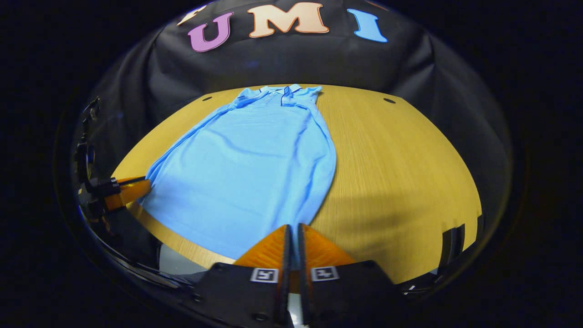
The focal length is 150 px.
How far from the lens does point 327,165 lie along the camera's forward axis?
0.691 ft

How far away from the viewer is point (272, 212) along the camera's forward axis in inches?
6.56

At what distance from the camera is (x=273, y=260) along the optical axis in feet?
0.268

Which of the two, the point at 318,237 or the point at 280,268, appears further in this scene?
the point at 318,237

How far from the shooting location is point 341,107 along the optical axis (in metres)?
0.362

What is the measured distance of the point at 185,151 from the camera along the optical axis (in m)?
0.266

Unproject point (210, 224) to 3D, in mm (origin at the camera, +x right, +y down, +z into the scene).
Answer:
(-105, 83, 155)

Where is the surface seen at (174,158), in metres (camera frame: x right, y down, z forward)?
(-0.271, -0.023, 0.255)

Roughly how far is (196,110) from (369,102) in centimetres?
65.9

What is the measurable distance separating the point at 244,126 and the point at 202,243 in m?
0.275

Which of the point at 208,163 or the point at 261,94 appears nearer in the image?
the point at 208,163

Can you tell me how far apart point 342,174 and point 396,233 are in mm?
122

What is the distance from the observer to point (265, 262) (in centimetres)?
7.9

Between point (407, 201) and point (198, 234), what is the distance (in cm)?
29.2

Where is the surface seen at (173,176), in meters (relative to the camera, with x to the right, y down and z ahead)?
(-0.231, 0.019, 0.214)

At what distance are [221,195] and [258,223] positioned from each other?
0.242 feet

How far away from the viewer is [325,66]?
1.615 feet

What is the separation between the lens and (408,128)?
289mm

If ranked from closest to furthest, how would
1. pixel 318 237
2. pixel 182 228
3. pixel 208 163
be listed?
pixel 318 237, pixel 182 228, pixel 208 163

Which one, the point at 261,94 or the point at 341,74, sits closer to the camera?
the point at 261,94

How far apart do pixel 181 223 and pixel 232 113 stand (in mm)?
343

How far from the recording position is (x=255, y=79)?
57.8 cm

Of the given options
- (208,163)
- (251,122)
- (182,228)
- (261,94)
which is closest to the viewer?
(182,228)
